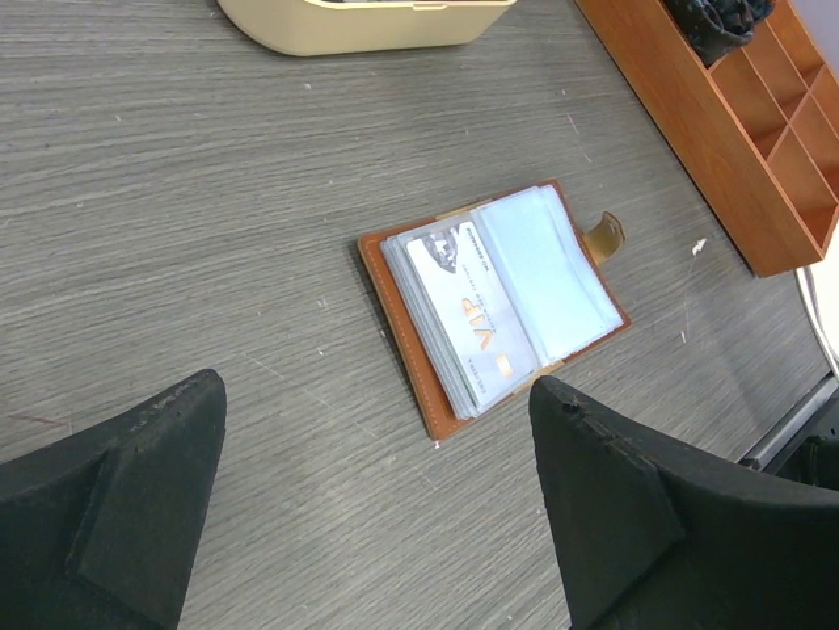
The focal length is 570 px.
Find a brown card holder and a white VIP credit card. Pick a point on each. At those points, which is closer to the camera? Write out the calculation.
Brown card holder: pixel (603, 239), depth ≈ 35.0 cm
White VIP credit card: pixel (448, 256), depth ≈ 28.4 cm
Compare the depths: 28.4 < 35.0
Answer: white VIP credit card
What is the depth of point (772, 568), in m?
0.057
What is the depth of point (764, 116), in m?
0.475
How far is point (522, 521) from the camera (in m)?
0.286
